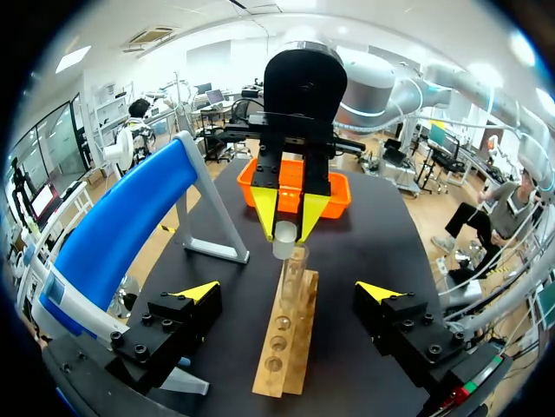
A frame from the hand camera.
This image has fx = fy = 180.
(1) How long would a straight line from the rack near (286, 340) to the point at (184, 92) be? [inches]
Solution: 132.5 inches
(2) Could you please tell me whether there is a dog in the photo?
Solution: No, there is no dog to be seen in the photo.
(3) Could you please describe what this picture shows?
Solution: A wide-angle view of a lab shows a robot gripper with yellow tips at a clear tube in a wooden rack on a dark table, with an orange bin behind it, a blue panel on a light frame to the left, and a seated person in the background on the right.
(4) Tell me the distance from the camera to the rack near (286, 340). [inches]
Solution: 7.9 inches
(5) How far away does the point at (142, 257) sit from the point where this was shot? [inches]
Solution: 47.1 inches
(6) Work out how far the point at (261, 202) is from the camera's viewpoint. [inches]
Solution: 6.5 inches
